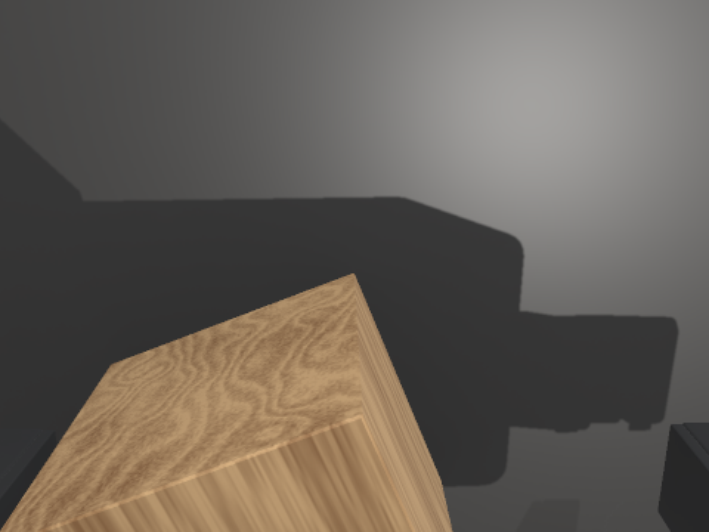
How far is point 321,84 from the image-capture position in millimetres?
121

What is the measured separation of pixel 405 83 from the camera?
0.12 m

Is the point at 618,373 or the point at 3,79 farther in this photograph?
the point at 618,373

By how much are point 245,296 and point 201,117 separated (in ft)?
0.11

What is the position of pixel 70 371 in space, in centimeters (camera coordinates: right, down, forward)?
(-5.6, 2.1, 13.8)

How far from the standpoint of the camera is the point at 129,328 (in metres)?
0.14

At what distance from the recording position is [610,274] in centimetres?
13.4

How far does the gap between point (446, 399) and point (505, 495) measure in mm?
28

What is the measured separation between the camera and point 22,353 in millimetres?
137

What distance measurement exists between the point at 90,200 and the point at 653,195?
0.10 m

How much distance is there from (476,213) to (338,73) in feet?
0.12

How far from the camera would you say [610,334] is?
0.454 feet

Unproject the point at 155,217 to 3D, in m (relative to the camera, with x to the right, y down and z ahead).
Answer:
(-0.037, -0.009, 0.128)

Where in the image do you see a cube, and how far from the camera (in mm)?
(247, 433), 91 mm

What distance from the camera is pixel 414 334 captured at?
0.14 meters

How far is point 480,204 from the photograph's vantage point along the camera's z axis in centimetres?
12.9
